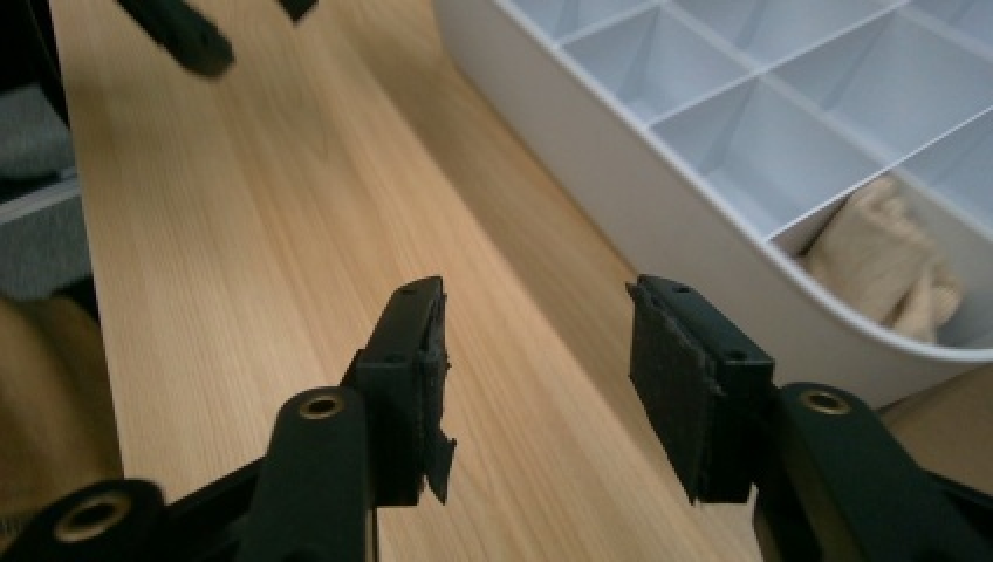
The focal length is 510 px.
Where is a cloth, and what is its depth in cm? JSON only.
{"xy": [874, 261], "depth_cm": 15.7}
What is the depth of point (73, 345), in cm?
26.2
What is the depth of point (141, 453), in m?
0.201
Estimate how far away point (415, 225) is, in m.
0.249
